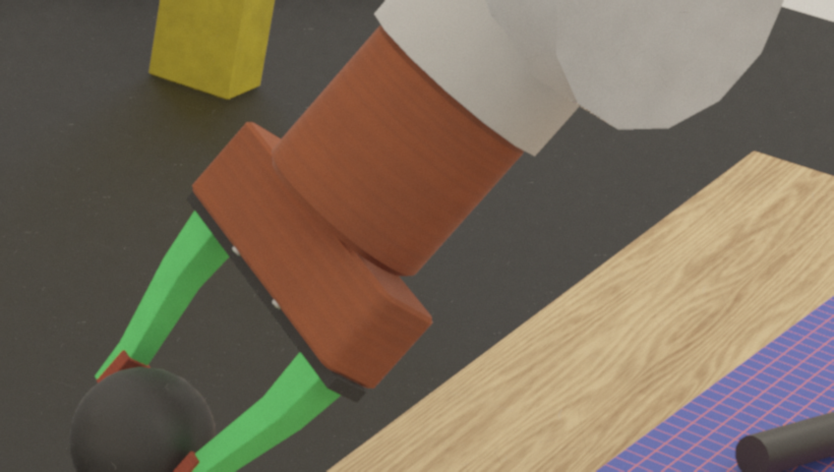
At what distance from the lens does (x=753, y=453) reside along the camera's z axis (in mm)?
1419

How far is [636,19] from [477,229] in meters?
3.407

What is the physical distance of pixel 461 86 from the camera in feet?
2.944

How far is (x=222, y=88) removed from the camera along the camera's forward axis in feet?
15.322

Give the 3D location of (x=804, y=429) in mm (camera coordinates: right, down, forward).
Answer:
(224, 111, 1441)

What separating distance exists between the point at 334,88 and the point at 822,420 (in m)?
0.615

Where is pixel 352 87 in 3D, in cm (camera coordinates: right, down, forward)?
(-2.4, -5.5, 91.9)

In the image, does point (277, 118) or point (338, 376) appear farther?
point (277, 118)

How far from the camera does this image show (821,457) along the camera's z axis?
1.453m

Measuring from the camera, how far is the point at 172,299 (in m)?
0.983

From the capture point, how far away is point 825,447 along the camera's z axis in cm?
144.8

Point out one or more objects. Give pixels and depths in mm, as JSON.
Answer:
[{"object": "ball", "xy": [139, 423], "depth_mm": 942}]

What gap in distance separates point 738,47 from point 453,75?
0.105 m

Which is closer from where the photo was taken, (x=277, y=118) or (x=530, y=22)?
(x=530, y=22)

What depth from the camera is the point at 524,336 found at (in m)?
1.559

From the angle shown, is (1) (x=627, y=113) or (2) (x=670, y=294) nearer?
(1) (x=627, y=113)

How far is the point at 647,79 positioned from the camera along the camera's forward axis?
893 millimetres

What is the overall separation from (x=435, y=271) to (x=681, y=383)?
253.2 cm
